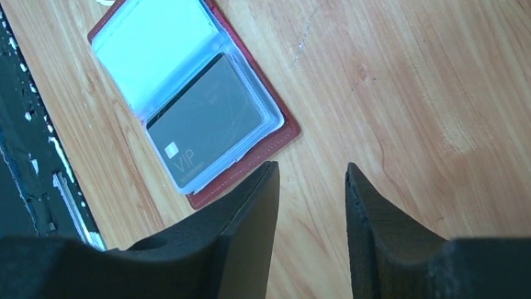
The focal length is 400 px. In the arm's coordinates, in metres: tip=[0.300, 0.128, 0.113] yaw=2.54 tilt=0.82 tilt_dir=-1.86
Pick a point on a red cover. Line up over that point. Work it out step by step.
Red cover: pixel (275, 141)
Spot straight below the gripper: (364, 138)
Offset right in the image ≈ -0.058 m
Offset up in the image ≈ -0.005 m
Image right, in the arm's axes = (cos(yaw), sin(yaw)) = (cos(2.54), sin(2.54)) = (-0.824, 0.566)
Image up, in the arm's axes = (-sin(yaw), cos(yaw)) = (-0.566, -0.824)
Move = offset right · image right + offset up · image up = -0.058 · (-0.824, 0.566) + (-0.005) · (-0.566, -0.824) = (0.051, -0.029) m
New position = tip + move = (0.300, 0.128) + (0.051, -0.029) = (0.351, 0.099) m
Length of the move = √(0.051² + (-0.029)²) = 0.059 m
Lined up already (within 0.02 m)? 0.059 ≥ 0.02, so no
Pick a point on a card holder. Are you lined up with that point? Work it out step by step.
Card holder: pixel (212, 113)
Spot straight below the gripper: (364, 138)
Offset right in the image ≈ -0.098 m
Offset up in the image ≈ 0.013 m
Image right, in the arm's axes = (cos(yaw), sin(yaw)) = (cos(2.54), sin(2.54)) = (-0.824, 0.566)
Image up, in the arm's axes = (-sin(yaw), cos(yaw)) = (-0.566, -0.824)
Move = offset right · image right + offset up · image up = -0.098 · (-0.824, 0.566) + 0.013 · (-0.566, -0.824) = (0.073, -0.066) m
New position = tip + move = (0.300, 0.128) + (0.073, -0.066) = (0.373, 0.062) m
Length of the move = √(0.073² + (-0.066)²) = 0.098 m
Lined up (within 0.02 m)? 0.098 ≥ 0.02, so no
